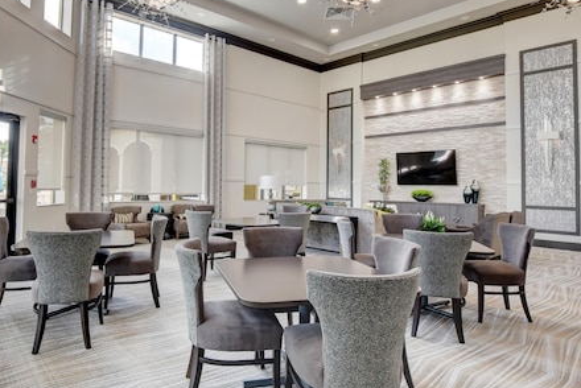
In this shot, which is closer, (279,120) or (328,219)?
(328,219)

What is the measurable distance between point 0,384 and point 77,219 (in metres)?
2.75

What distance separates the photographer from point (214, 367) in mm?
2885

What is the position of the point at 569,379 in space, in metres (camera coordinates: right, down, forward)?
(1.93, 1.29, 3.08)

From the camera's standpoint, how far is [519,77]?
9.44m

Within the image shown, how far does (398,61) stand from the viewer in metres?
11.6

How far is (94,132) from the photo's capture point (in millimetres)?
7652

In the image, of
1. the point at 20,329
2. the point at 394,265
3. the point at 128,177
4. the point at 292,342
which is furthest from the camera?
the point at 128,177

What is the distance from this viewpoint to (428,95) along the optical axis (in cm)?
1117

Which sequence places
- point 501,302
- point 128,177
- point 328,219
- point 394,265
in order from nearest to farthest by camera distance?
point 394,265 < point 501,302 < point 328,219 < point 128,177

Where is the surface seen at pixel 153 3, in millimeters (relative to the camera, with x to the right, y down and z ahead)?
(-1702, -2375, 4453)

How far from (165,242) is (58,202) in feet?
8.00

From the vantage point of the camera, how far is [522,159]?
9.43 metres

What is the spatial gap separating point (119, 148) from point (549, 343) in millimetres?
8122

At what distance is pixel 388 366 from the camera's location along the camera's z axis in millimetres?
1825

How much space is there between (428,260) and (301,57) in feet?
33.6

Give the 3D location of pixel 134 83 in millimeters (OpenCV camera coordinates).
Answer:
(-3658, -2574, 8424)

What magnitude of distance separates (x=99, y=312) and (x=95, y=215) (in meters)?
1.81

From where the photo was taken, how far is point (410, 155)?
11.3m

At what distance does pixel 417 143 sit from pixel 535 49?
3384 millimetres

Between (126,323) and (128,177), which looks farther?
(128,177)

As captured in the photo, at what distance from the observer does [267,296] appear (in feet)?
6.71

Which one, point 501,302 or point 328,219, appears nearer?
point 501,302
